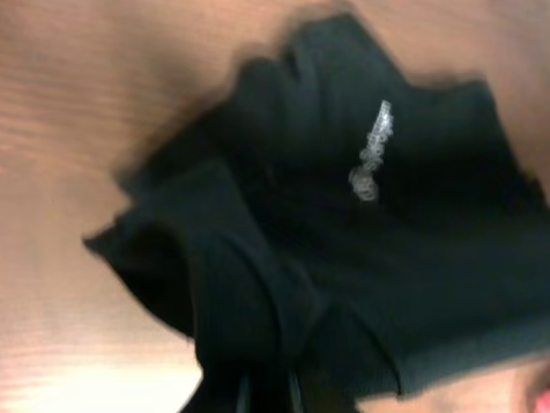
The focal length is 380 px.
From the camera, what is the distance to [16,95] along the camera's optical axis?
0.28m

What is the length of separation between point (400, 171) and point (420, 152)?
3.7cm

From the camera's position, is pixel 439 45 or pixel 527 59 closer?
pixel 439 45

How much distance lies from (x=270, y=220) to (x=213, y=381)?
0.879ft

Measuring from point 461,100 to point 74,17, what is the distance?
40.8 cm

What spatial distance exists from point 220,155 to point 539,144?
0.42 m

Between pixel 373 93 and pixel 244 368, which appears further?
pixel 373 93

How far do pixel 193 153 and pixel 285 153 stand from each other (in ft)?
0.28

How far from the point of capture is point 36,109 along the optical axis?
287 millimetres

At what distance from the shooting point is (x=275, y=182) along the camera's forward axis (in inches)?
13.50

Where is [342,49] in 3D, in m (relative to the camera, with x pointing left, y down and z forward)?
(-0.070, -0.164, 0.392)

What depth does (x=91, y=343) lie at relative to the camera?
0.900ft

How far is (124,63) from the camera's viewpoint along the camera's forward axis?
1.041 feet

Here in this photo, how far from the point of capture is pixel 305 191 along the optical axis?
35.3 centimetres

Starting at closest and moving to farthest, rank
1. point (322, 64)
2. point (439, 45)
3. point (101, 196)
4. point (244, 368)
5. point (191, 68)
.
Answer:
point (244, 368) → point (101, 196) → point (191, 68) → point (322, 64) → point (439, 45)

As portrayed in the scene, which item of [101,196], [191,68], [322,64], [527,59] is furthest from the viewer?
[527,59]

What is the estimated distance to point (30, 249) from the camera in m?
0.27

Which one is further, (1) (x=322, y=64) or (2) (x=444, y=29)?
(2) (x=444, y=29)

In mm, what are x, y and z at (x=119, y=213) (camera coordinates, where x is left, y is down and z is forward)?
(123, 6, 294)

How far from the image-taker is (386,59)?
0.41 m

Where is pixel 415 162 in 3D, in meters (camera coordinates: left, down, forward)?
(-0.149, -0.047, 0.402)

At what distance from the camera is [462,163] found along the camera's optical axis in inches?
16.65

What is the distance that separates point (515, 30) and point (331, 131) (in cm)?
34.1
